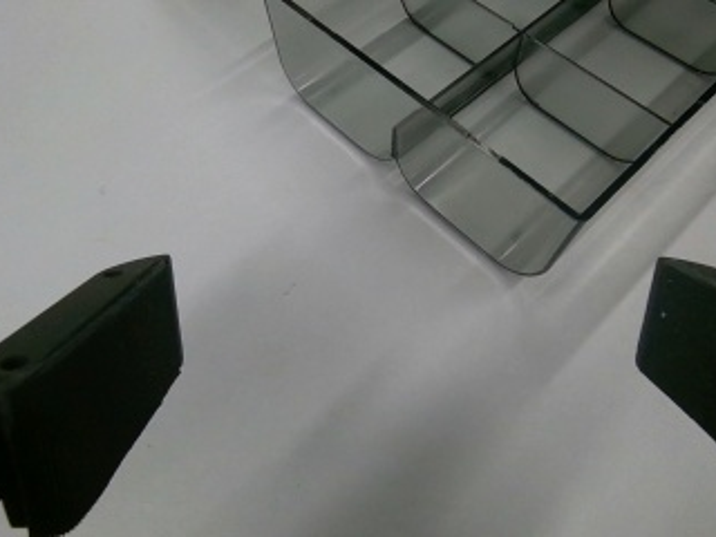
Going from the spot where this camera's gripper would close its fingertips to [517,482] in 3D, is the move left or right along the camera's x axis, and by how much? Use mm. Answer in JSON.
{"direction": "right", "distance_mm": 30}

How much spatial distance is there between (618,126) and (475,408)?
0.111 metres

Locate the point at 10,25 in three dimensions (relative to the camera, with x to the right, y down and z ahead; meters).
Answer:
(-0.151, -0.105, 0.214)

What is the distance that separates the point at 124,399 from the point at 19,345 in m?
0.017

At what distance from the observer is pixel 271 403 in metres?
0.141

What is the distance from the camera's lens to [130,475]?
0.442 feet

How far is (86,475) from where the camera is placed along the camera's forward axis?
0.067 meters

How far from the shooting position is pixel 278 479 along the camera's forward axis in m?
0.132

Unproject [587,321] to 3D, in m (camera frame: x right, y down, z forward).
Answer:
(0.071, 0.016, 0.147)

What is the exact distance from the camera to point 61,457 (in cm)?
6.3

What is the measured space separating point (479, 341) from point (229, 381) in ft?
0.248

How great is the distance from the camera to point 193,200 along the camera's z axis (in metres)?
0.172

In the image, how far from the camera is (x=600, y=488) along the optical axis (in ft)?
0.417

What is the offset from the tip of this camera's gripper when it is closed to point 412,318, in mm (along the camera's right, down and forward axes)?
(4, 8, 37)

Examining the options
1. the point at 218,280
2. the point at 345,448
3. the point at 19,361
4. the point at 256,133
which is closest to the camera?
the point at 19,361

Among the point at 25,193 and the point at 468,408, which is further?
the point at 25,193

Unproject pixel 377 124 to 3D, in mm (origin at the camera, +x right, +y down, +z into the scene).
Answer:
(6, -46, 154)

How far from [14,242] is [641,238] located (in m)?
0.211

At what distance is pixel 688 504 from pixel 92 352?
0.145 meters

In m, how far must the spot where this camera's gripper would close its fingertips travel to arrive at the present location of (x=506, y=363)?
0.047

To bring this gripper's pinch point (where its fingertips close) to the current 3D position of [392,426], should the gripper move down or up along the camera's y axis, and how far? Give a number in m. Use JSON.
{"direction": "down", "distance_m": 0.037}

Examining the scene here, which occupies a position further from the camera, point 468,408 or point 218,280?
point 218,280

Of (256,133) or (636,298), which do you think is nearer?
(636,298)

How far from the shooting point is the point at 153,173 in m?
0.178

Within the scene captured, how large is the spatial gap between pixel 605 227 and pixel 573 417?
0.213 feet

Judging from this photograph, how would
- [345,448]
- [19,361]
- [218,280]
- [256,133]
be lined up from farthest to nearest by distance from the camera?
[256,133]
[218,280]
[345,448]
[19,361]

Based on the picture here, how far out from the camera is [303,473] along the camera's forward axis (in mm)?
133
